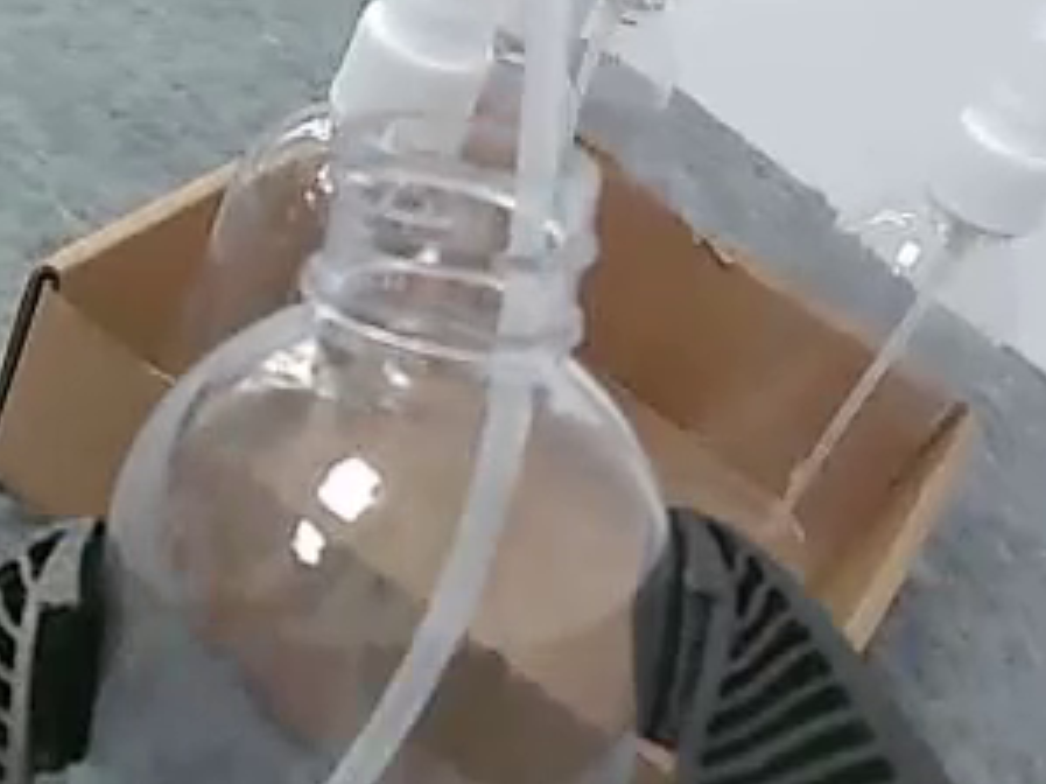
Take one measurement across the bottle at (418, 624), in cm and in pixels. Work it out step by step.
True size ≈ 4.2 cm
Edges: (107, 576), (636, 659)
Size in the image = √((636 − 107)² + (659 − 576)²) = 535 px
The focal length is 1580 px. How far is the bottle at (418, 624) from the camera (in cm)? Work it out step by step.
Depth = focal length × true size / size in the image = 1580 × 4.2 / 535 = 12.4 cm
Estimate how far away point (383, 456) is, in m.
0.119
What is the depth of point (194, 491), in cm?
12.6
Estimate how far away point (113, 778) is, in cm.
12.6
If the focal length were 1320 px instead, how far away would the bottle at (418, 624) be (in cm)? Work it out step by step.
Depth = focal length × true size / size in the image = 1320 × 4.2 / 535 = 10.4 cm
